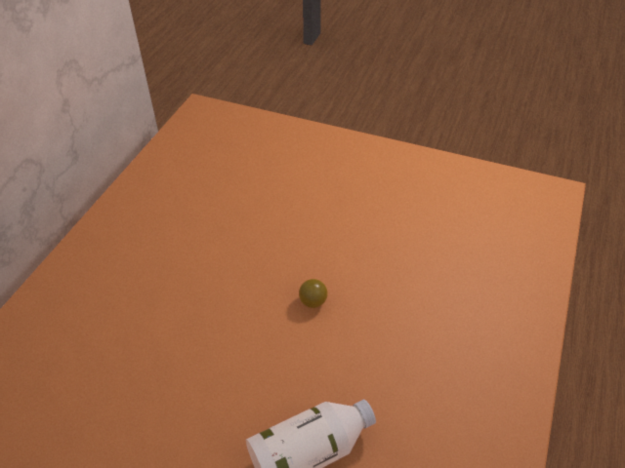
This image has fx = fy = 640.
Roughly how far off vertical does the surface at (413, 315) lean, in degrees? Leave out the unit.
90
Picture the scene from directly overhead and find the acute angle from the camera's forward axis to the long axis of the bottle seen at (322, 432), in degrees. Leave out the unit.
63
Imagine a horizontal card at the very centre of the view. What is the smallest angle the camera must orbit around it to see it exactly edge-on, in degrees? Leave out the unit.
47
